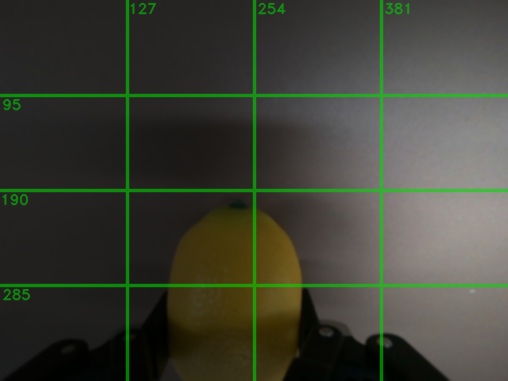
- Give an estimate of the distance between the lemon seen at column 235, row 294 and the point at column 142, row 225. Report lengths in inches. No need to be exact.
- I'd say 4 inches.
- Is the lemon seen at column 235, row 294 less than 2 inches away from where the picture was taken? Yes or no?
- No
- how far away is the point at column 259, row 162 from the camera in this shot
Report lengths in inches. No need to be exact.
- It's 7 inches away.
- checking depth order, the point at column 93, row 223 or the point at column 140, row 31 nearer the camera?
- The point at column 140, row 31 is nearer.
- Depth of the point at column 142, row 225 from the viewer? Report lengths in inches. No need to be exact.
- 7 inches.
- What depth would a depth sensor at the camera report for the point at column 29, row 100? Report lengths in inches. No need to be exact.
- 7 inches or so.
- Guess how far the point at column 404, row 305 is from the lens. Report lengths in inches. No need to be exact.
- Around 7 inches.
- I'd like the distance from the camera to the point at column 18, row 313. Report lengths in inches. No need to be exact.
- Somewhere near 8 inches.
